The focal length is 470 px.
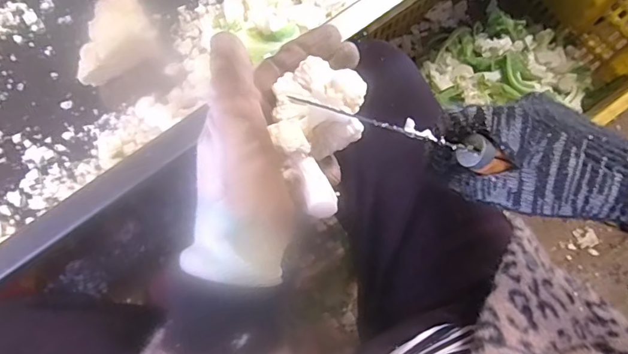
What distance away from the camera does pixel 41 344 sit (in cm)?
35.9

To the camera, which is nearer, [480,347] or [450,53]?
[480,347]

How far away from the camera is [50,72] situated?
46.9 cm

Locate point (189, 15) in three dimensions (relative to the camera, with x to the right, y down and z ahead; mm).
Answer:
(-127, -163, 475)

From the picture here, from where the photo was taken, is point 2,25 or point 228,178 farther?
point 2,25

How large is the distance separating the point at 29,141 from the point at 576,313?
0.528 metres

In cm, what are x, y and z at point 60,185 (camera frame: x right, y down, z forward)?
(-23.5, 0.8, 43.5)

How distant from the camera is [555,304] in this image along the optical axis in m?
0.402

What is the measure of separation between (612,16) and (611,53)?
0.073 metres

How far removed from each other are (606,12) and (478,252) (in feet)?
1.899

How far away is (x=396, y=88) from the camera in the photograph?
1.306ft

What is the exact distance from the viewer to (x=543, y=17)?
892 mm

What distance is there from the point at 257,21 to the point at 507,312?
1.104ft

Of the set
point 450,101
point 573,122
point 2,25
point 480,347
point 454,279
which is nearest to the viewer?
point 573,122

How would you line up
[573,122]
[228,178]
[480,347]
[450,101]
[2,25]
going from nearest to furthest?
[228,178]
[573,122]
[480,347]
[2,25]
[450,101]

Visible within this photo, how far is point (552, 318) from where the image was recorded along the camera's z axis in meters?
0.390

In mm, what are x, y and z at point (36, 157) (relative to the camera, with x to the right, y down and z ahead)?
(-263, -18, 443)

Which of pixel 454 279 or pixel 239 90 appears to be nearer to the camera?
pixel 239 90

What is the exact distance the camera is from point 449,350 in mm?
355

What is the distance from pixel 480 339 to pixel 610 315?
170 millimetres

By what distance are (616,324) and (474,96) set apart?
406 millimetres

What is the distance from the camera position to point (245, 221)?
0.240 meters

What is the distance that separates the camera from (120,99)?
461mm
